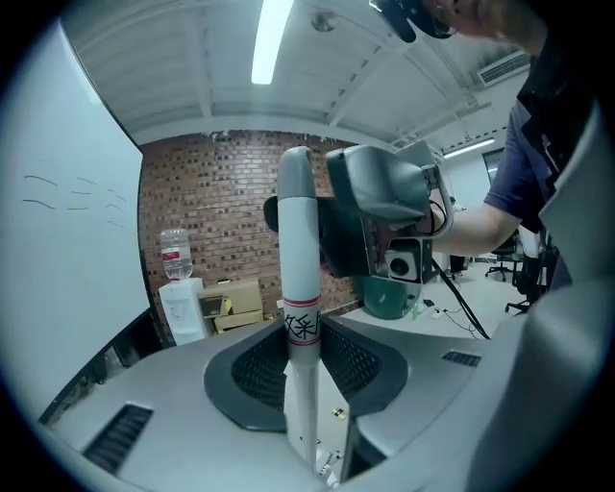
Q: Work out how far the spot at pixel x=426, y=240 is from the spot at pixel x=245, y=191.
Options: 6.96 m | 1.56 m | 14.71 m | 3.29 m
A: 1.56 m
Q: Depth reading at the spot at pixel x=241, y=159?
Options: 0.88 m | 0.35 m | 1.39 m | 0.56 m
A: 1.39 m
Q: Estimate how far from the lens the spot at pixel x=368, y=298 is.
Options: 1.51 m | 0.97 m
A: 1.51 m
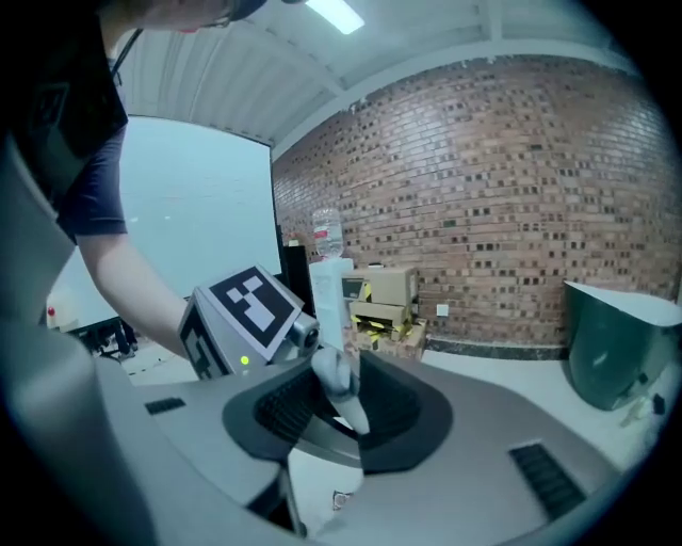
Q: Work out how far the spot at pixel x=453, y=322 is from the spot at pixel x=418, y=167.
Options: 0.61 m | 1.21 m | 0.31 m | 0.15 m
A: 1.21 m
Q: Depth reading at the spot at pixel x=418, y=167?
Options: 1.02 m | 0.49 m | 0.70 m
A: 1.02 m
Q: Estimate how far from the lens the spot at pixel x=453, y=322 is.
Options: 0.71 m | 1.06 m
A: 1.06 m
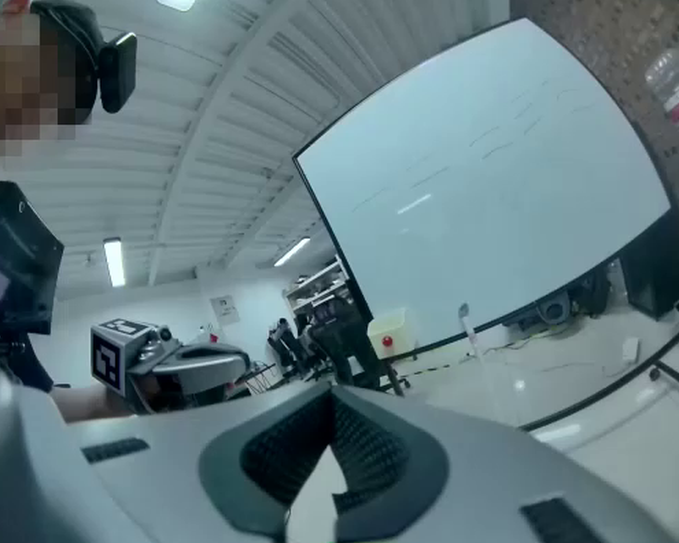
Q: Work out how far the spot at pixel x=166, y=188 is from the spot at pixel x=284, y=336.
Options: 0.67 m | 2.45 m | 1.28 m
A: 2.45 m
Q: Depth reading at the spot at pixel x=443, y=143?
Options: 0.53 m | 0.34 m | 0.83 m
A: 0.53 m
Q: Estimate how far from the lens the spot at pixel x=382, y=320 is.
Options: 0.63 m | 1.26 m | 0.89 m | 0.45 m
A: 0.63 m
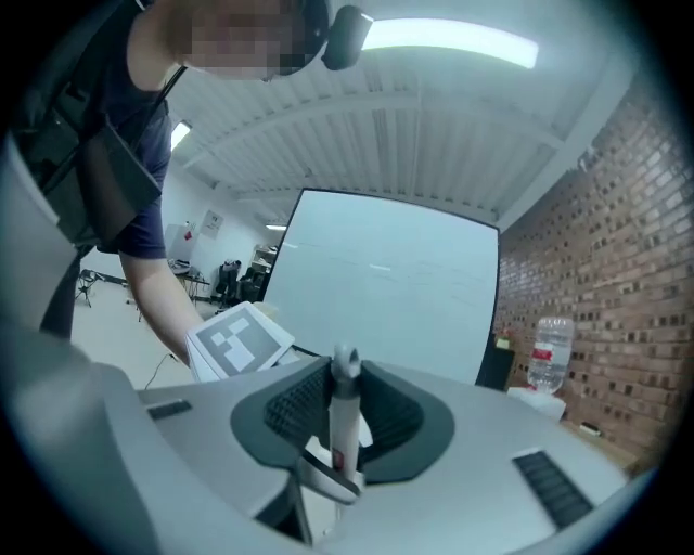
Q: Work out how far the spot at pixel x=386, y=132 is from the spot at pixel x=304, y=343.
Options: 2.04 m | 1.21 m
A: 2.04 m
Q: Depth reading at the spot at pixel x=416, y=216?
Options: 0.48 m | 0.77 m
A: 0.77 m
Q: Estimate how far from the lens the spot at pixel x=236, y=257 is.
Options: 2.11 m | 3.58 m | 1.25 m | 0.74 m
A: 3.58 m
